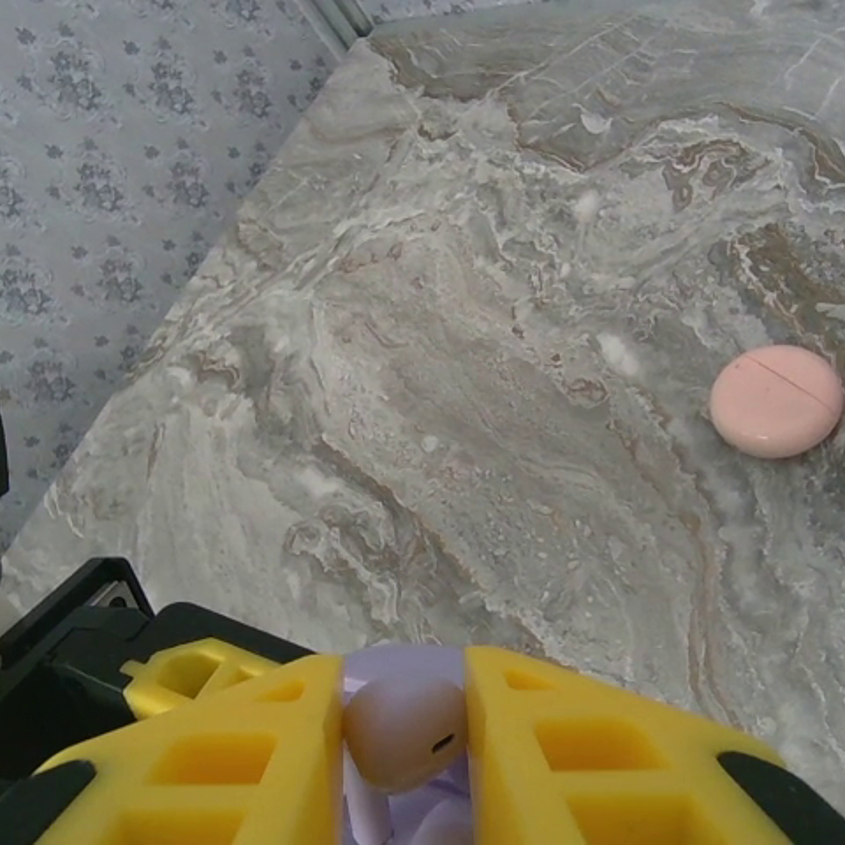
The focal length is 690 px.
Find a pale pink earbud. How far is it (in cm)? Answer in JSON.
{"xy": [404, 720], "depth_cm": 9.4}
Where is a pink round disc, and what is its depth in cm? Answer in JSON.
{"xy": [778, 395], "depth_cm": 27.9}
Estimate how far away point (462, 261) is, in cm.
45.1
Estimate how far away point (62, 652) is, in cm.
13.9
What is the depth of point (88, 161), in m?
0.612
